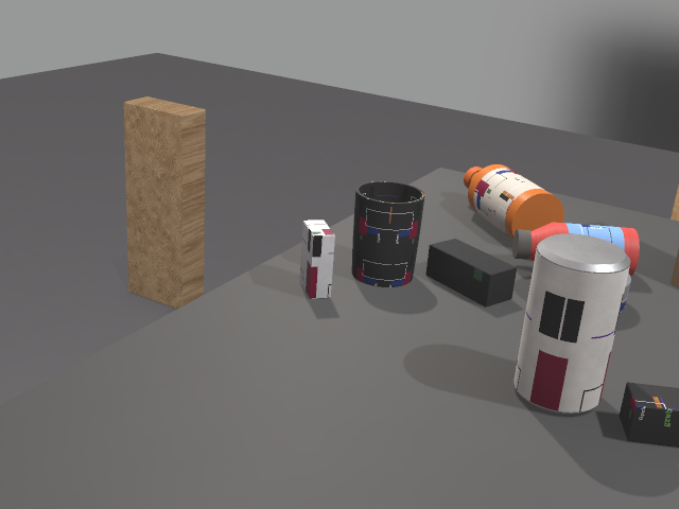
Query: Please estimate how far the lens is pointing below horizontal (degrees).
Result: 23°
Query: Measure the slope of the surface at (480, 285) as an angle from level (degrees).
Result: 90°
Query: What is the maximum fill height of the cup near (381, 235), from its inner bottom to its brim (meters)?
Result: 0.084 m
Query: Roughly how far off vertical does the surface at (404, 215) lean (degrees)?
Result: 1°
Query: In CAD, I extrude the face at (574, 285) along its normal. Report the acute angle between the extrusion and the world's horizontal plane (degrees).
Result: 0°
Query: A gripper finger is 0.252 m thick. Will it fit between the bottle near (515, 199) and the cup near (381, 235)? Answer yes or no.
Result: No
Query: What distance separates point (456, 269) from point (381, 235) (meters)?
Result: 0.081 m
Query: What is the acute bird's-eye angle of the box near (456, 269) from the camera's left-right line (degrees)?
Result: 53°
